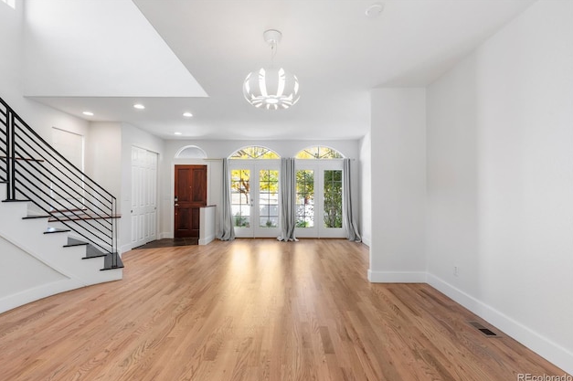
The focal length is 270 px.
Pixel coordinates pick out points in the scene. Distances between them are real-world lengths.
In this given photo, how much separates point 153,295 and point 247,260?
1.98 m

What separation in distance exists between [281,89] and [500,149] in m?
2.06

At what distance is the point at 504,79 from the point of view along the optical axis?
96.8 inches

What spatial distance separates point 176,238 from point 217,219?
47.5 inches

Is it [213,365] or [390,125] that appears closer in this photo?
[213,365]

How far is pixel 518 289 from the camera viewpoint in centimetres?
229

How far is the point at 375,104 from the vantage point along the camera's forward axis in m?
3.88

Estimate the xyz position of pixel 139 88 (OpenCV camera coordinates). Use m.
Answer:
(-2.26, -1.57, 4.16)

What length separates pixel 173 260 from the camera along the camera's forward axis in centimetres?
499

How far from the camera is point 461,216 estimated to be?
10.1 ft

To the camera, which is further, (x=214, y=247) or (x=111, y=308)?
(x=214, y=247)

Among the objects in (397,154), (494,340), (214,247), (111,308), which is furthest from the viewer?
(214,247)

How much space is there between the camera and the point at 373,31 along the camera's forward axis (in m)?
2.51

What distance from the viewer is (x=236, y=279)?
390 centimetres

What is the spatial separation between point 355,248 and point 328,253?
2.79 feet

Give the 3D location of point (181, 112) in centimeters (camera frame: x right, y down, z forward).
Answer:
(-196, -145, 503)

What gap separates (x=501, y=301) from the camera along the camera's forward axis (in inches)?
97.5

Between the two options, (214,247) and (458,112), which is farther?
(214,247)

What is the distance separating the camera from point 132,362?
1.92 metres

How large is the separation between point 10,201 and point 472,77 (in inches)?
200

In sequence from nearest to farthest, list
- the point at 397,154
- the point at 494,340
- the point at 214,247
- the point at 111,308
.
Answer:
1. the point at 494,340
2. the point at 111,308
3. the point at 397,154
4. the point at 214,247

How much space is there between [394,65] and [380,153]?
1.15 m

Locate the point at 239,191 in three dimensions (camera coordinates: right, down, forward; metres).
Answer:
(-1.32, 0.03, 7.64)
